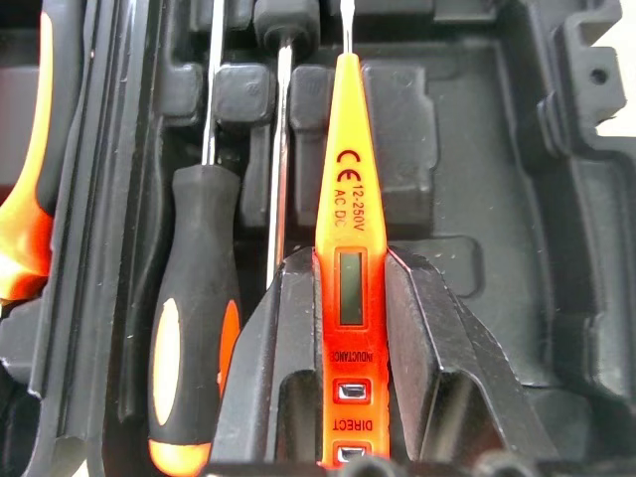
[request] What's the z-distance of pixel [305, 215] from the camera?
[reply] ~11.3 centimetres
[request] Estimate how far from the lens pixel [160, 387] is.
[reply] ~9.9 centimetres
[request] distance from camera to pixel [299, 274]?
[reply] ~8.2 centimetres
